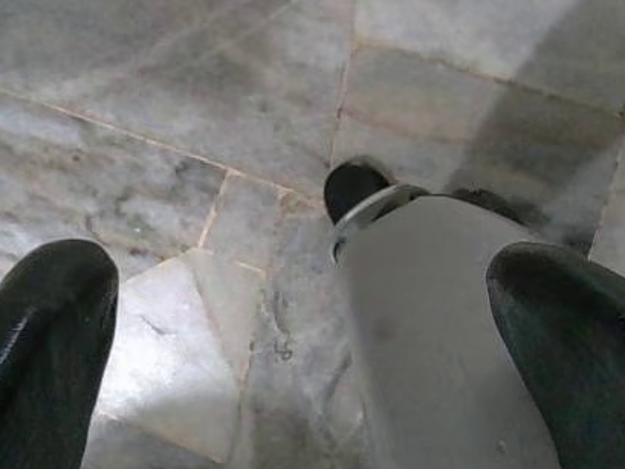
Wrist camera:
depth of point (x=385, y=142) Roughly 61.8 cm.
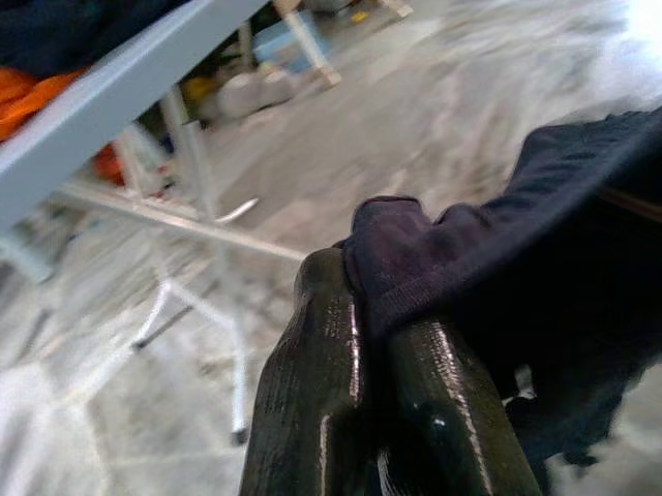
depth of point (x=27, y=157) Roughly 40.8 cm.
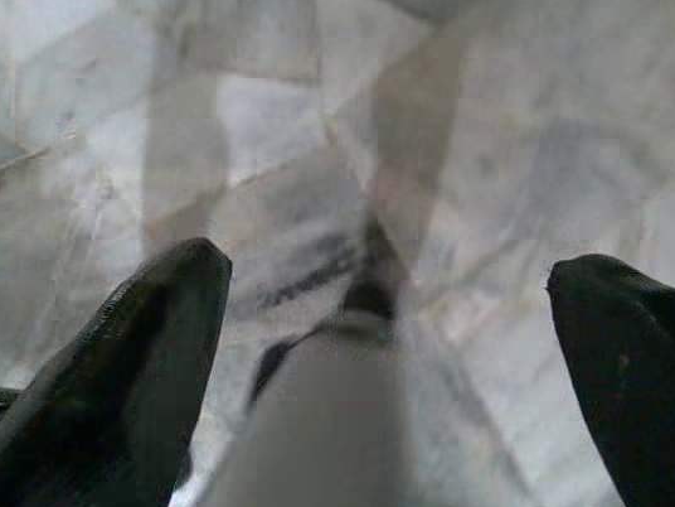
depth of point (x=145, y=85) Roughly 62.4 cm.
